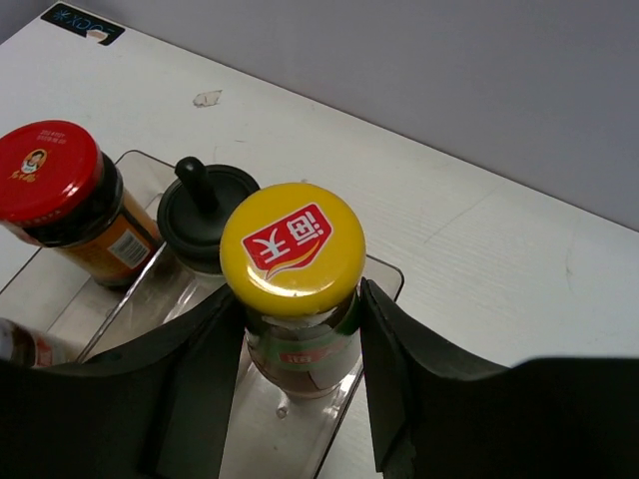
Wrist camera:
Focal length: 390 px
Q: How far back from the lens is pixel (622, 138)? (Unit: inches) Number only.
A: 11.1
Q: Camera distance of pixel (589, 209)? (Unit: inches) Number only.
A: 13.6
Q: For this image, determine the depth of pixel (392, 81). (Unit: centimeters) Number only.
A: 34.1
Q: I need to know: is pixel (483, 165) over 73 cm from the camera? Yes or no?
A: no
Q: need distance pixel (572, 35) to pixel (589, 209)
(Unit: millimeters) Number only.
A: 162
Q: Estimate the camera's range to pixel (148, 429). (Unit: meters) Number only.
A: 0.064
